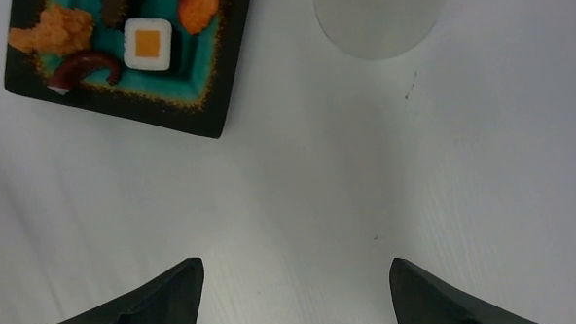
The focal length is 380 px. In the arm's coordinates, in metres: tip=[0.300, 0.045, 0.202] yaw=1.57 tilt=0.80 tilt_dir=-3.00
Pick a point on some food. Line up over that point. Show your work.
Food: at (63, 31)
Going straight down, the gripper lands at: (330, 223)
Offset right in the image ≈ -0.209 m
Offset up in the image ≈ 0.159 m
Image right, in the arm's axes = (cos(yaw), sin(yaw)) = (cos(1.57), sin(1.57)) = (0.001, 1.000)
Image up, in the arm's axes = (-sin(yaw), cos(yaw)) = (-1.000, 0.001)
Move = offset right × image right + offset up × image up = -0.209 × (0.001, 1.000) + 0.159 × (-1.000, 0.001) = (-0.159, -0.209) m
Target = tip + move = (0.300, 0.045) + (-0.159, -0.209) = (0.141, -0.164) m
Length of the move = √((-0.159)² + (-0.209)²) = 0.263 m
Already lined up (within 0.02 m)? 0.263 ≥ 0.02, so no
